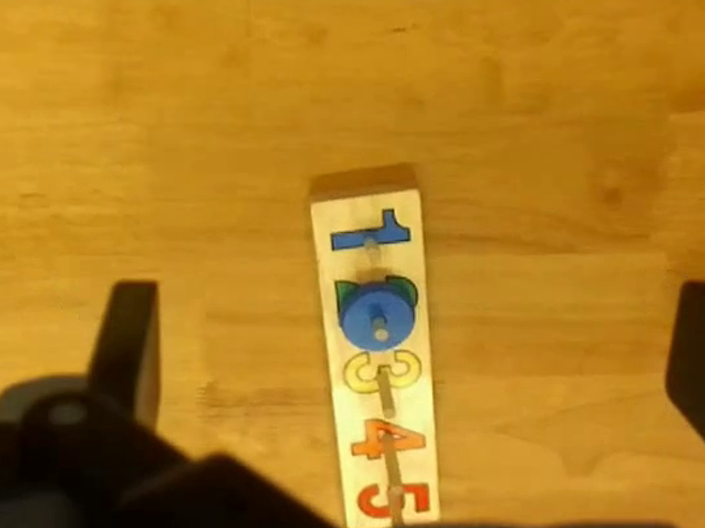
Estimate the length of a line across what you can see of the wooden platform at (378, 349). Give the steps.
Actual size ≈ 5.4 cm
Opposite edges: (328, 355), (430, 344)
Size in pixels = √((430 - 328)² + (355 - 344)²) = 103 px
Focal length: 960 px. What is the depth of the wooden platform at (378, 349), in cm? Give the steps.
Depth = focal length · actual size / size in pixels = 960 · 5.4 / 103 = 50.3 cm
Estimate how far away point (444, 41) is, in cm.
44.3
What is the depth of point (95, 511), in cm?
9.9
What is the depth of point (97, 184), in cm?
47.2
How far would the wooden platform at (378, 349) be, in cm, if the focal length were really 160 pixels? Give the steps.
Depth = focal length · actual size / size in pixels = 160 · 5.4 / 103 = 8.4 cm
